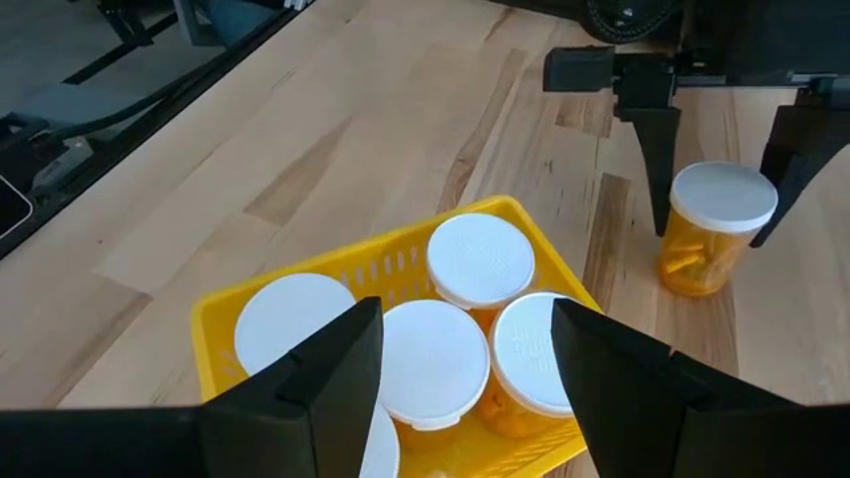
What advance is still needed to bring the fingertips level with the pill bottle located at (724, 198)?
4.3 in

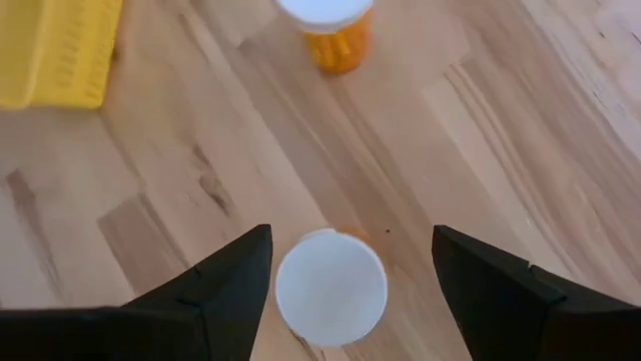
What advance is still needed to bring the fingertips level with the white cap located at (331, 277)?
0.4 in

